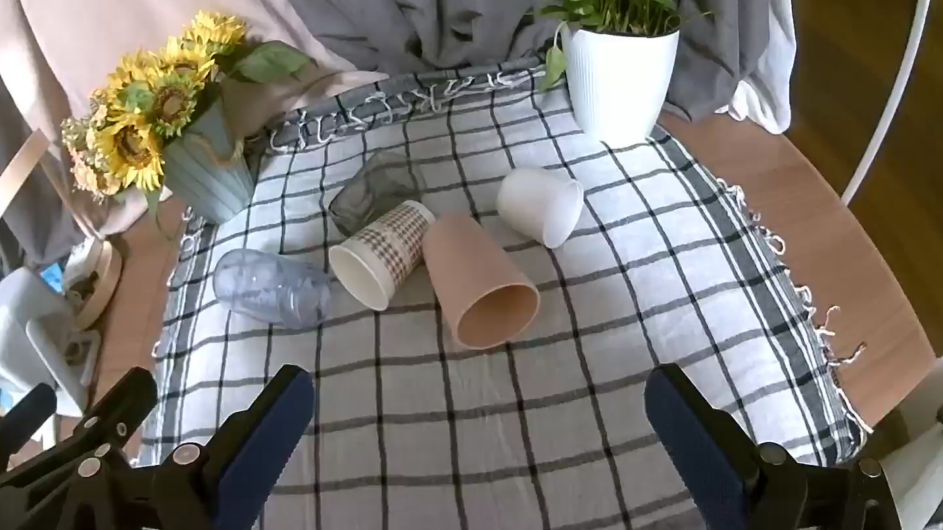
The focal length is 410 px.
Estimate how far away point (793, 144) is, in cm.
46.3
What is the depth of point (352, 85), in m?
0.58
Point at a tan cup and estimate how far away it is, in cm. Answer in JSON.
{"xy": [456, 264], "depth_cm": 32.6}
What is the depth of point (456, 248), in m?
0.34
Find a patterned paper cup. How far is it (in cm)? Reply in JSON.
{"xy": [375, 260], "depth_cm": 33.7}
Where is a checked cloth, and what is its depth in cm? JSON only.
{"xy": [445, 474], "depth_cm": 27.9}
